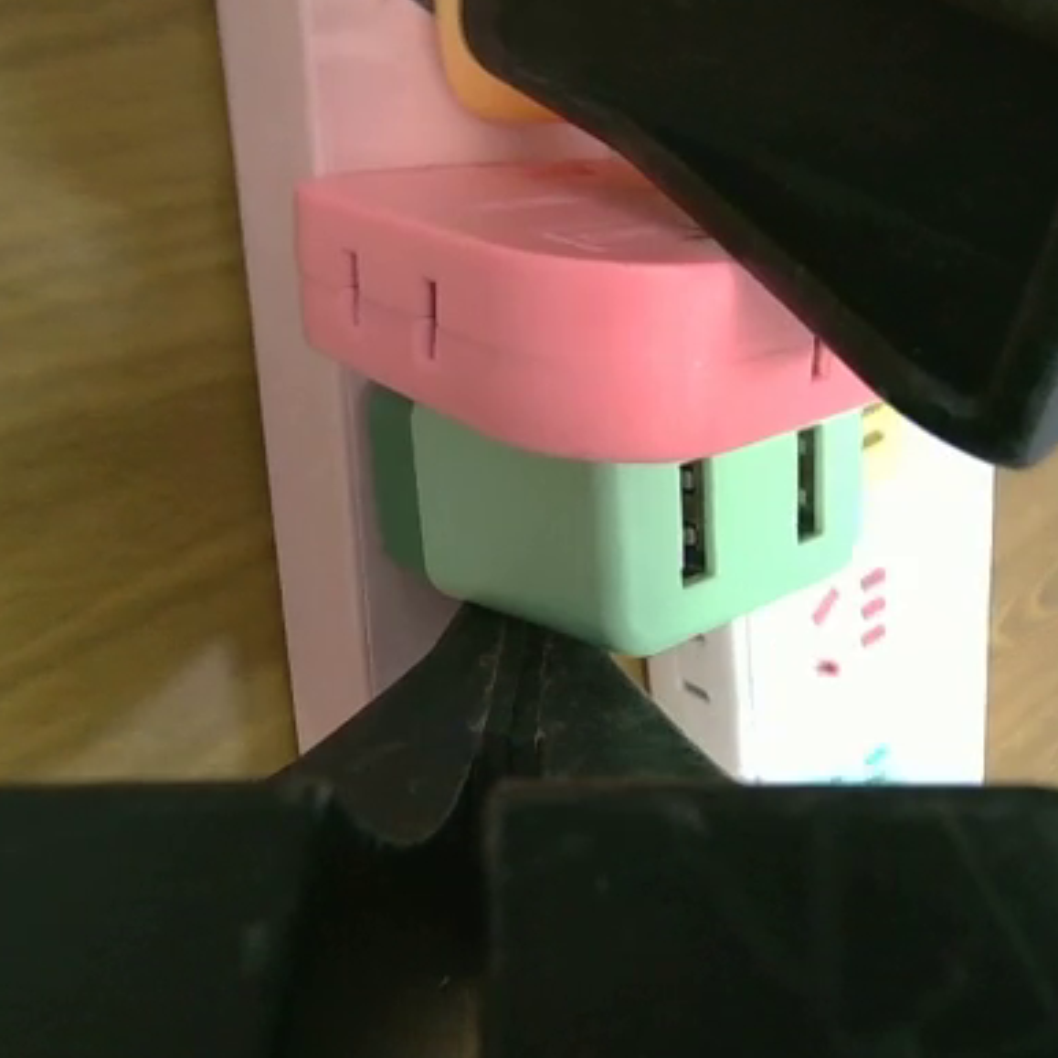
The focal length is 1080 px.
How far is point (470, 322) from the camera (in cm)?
9.6
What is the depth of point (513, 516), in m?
0.112
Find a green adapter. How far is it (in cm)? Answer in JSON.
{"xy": [626, 555], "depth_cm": 10.2}
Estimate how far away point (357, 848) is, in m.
0.042
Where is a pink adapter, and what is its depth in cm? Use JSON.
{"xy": [546, 305], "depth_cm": 9.0}
